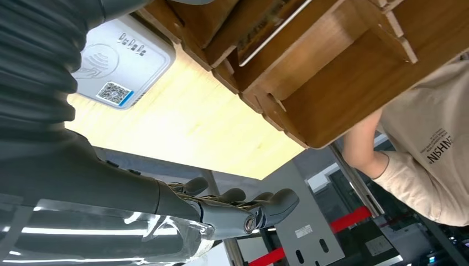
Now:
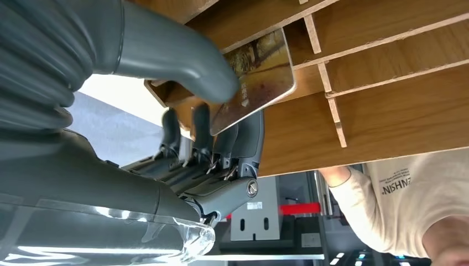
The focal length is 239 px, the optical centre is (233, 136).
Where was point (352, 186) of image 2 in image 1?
[396, 168]
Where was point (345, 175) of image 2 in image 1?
[383, 161]
